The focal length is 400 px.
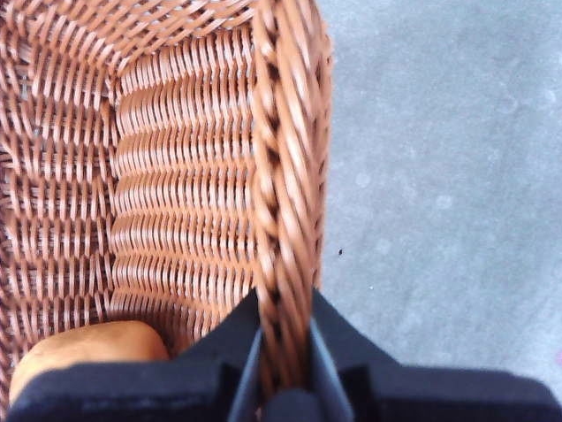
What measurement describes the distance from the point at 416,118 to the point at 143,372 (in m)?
0.294

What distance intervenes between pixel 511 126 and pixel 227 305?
0.239 m

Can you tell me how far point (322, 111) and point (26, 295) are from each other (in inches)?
7.38

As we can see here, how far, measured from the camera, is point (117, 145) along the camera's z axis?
0.764 feet

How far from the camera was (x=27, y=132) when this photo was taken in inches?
8.11

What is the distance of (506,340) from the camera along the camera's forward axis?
0.867 ft

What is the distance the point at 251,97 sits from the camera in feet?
0.581

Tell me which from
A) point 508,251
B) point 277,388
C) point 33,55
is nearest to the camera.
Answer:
point 277,388

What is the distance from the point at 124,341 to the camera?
0.182 meters

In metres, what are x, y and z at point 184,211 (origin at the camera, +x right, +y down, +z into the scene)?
(-0.048, 0.000, 0.199)

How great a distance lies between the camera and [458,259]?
0.282 metres

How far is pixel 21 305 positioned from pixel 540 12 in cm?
38.6

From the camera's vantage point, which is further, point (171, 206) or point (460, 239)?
point (460, 239)

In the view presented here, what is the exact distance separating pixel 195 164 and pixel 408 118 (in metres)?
0.186

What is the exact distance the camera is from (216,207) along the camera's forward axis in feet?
0.623

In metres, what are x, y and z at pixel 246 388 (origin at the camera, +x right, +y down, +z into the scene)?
(-0.006, 0.032, 0.072)

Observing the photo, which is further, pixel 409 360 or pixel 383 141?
pixel 383 141

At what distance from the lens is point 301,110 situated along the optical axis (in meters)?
0.093

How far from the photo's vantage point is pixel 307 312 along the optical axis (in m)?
0.100

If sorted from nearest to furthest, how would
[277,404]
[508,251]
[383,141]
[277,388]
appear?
[277,404]
[277,388]
[508,251]
[383,141]

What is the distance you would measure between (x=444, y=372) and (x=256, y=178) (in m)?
0.059

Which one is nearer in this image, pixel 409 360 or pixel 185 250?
pixel 185 250

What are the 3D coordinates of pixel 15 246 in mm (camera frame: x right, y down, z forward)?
(-133, 18, 203)
